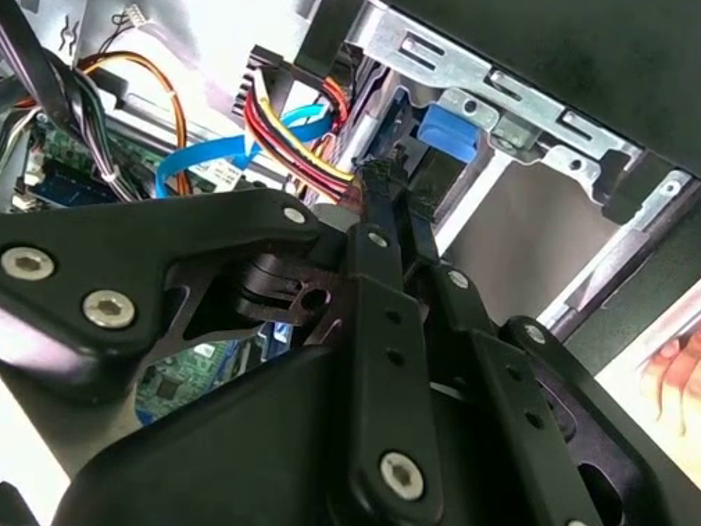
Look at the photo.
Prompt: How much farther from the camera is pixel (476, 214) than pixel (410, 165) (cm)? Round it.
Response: About 15 cm.

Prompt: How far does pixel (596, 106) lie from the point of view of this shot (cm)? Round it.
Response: About 13 cm.

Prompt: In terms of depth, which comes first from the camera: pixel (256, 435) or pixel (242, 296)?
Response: Pixel (256, 435).

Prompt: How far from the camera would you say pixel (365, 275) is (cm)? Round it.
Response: About 10 cm.

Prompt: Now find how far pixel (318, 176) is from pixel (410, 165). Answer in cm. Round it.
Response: About 3 cm.

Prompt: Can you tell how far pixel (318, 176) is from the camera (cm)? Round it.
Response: About 16 cm.

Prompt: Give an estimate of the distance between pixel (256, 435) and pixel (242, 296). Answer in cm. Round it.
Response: About 5 cm.

